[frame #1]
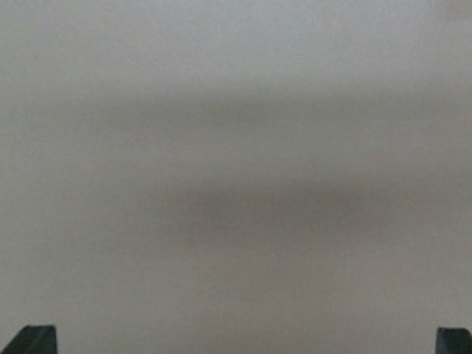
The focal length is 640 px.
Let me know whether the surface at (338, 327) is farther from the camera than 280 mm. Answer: Yes
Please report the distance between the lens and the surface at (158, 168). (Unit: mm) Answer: 541 mm
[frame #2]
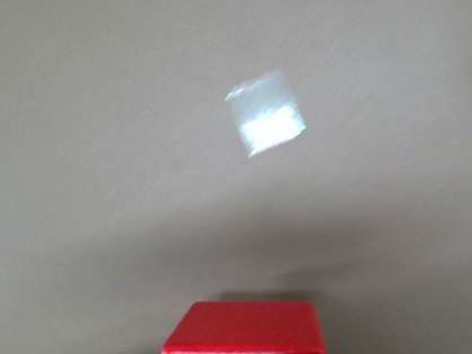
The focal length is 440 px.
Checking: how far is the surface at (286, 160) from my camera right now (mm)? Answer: 191 mm
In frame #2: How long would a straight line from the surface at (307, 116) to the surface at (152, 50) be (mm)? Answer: 73 mm
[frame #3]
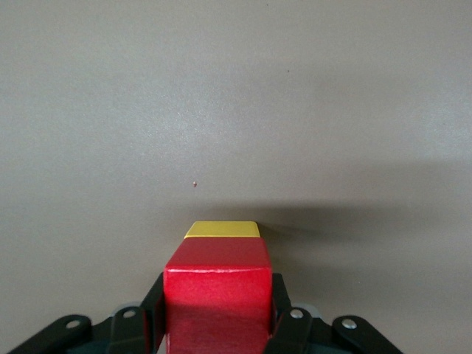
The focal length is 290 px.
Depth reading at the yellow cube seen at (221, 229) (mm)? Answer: 195 mm
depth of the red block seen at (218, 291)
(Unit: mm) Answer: 126 mm
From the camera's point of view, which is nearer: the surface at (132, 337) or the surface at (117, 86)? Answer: The surface at (132, 337)
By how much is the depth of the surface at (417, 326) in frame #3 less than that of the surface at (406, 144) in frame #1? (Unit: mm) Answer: 285 mm
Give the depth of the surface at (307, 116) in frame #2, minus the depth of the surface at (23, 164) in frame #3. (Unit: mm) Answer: -33 mm
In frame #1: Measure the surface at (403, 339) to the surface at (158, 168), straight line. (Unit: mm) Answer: 260 mm
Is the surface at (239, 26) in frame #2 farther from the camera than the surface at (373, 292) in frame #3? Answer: No
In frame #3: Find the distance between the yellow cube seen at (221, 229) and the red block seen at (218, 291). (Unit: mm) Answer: 71 mm
